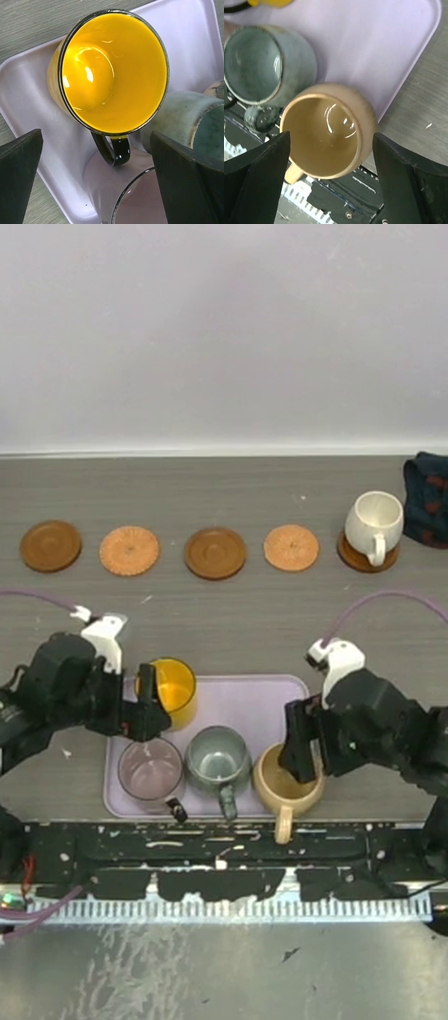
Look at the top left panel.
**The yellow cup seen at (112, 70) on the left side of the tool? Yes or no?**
no

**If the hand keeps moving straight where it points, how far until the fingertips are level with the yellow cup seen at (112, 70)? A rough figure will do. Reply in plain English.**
For the fingertips to be even with the yellow cup seen at (112, 70), the arm must advance 85 mm.

